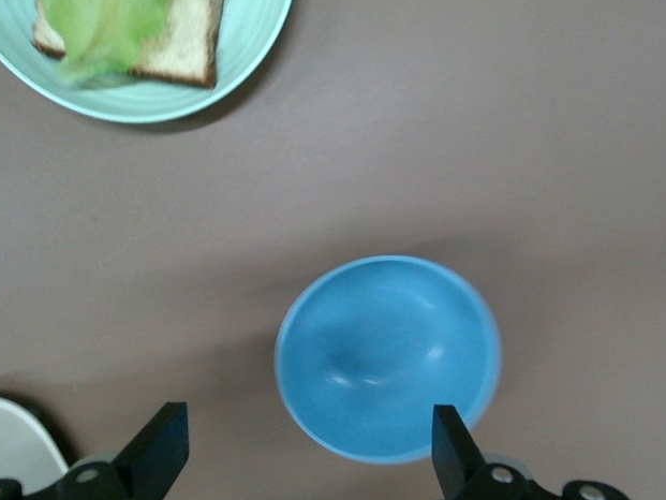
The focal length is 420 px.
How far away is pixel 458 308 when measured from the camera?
273 millimetres

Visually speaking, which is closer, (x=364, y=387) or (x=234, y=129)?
(x=234, y=129)

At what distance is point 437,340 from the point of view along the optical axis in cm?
29.3

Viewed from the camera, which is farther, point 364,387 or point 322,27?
point 364,387

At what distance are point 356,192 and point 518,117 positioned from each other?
0.397 feet

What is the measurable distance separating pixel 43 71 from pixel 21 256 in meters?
0.125

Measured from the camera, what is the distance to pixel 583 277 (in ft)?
0.982

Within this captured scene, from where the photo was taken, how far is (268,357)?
30.5cm

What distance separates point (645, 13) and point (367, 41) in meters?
0.183

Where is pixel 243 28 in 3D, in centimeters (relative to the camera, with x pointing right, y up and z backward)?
(-5.5, 13.8, -26.0)

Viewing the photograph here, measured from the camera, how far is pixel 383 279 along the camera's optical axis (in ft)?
0.927

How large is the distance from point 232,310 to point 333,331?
74mm

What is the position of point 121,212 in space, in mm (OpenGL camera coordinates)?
(-145, 25, -286)

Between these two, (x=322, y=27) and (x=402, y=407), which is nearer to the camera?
(x=322, y=27)

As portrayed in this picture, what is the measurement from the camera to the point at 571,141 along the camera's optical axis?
28.3 centimetres

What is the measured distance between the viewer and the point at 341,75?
10.79 inches

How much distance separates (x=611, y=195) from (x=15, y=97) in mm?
409

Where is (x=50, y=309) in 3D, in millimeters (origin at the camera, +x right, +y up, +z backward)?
(-201, -43, -296)

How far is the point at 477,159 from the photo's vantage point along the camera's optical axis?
284 mm

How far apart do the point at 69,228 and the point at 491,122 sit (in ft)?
0.978

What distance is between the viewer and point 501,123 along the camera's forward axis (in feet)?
0.921
